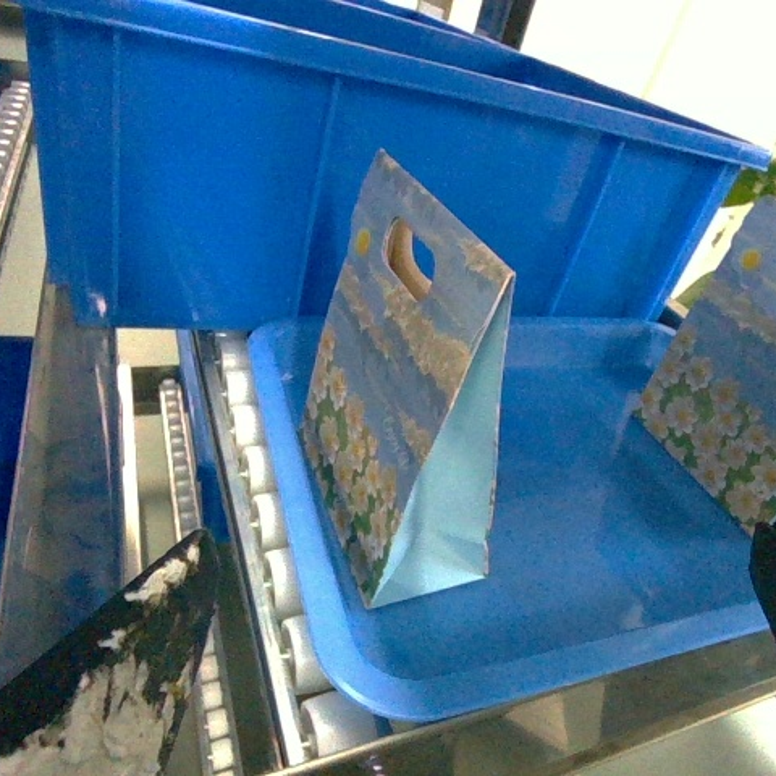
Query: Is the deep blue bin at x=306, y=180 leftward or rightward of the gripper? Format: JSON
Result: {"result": "left"}
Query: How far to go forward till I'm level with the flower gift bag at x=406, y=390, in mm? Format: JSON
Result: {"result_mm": 140}
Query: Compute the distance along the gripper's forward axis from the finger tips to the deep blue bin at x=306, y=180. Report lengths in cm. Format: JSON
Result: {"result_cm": 29.6}
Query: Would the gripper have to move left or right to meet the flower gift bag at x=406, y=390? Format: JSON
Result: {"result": "left"}
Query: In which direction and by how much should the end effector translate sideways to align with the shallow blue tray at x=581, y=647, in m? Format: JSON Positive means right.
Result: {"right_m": 0.046}
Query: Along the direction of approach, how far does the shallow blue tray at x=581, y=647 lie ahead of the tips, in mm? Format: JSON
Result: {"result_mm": 87}
